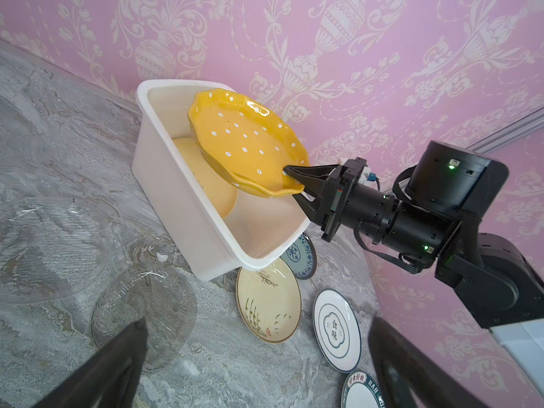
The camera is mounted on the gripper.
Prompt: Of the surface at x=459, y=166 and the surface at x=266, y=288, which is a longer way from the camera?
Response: The surface at x=266, y=288.

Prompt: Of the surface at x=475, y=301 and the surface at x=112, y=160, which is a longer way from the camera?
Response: The surface at x=112, y=160.

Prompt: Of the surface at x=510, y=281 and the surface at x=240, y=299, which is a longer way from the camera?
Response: The surface at x=240, y=299.

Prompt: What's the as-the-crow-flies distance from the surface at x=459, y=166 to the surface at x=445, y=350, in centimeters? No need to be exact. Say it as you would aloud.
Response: Seventy-one centimetres.

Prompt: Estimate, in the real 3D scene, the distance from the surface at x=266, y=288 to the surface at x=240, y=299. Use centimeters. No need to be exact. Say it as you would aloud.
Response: Eight centimetres.

